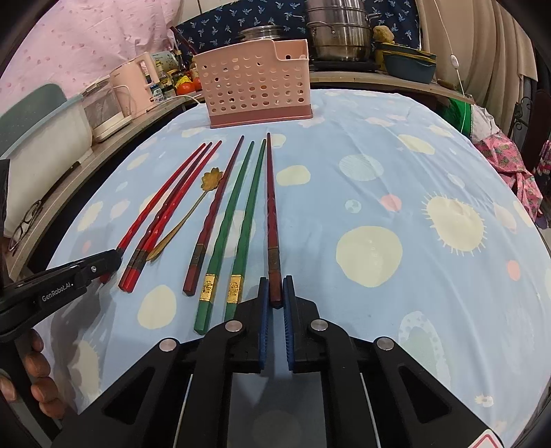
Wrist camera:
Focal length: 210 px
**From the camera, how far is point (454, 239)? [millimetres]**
124

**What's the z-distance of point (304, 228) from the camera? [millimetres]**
156

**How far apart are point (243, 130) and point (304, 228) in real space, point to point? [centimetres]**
22.9

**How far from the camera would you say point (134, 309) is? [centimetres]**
12.6

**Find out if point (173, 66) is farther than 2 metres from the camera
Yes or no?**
no

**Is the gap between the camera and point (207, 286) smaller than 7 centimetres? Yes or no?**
no

